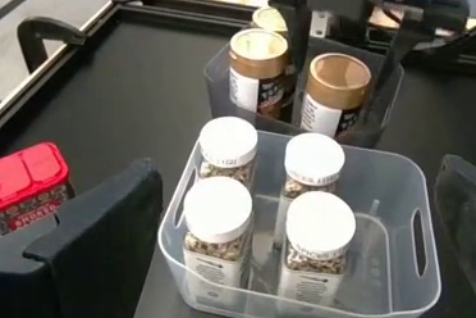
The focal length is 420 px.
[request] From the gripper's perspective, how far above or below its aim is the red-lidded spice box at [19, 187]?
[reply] Down by 4.2 inches
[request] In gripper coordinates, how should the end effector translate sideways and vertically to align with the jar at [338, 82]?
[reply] Right by 2.4 inches, down by 2.1 inches
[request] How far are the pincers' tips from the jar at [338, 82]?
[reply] ~11.2 inches
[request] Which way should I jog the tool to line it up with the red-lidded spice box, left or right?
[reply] Left
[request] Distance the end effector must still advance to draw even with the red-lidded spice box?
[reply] ~6.7 inches
